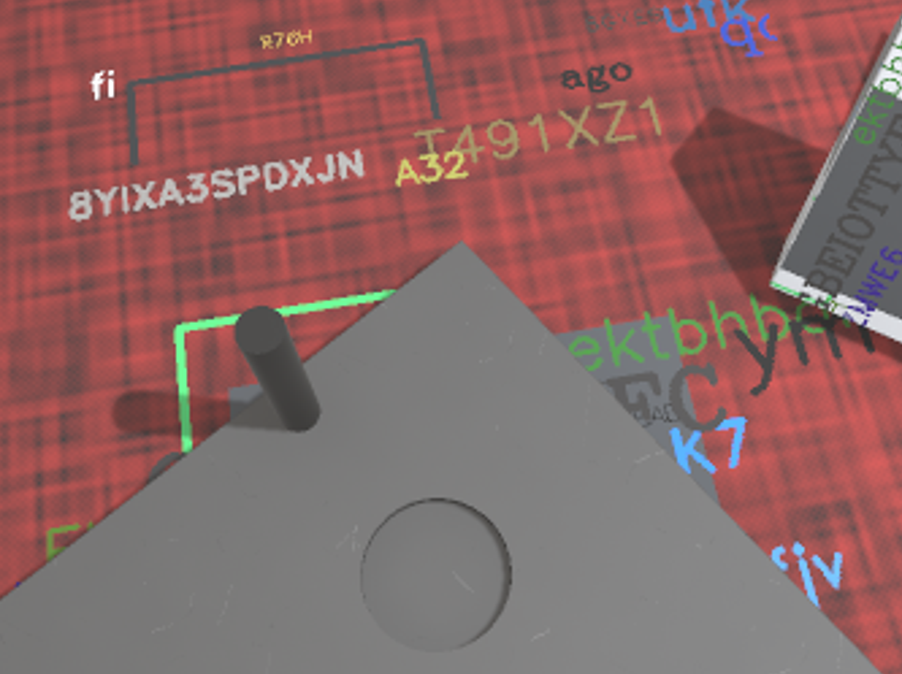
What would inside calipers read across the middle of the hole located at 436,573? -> 4 centimeters.
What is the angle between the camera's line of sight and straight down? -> 21°.
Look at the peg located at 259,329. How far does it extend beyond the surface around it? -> 6 centimeters.
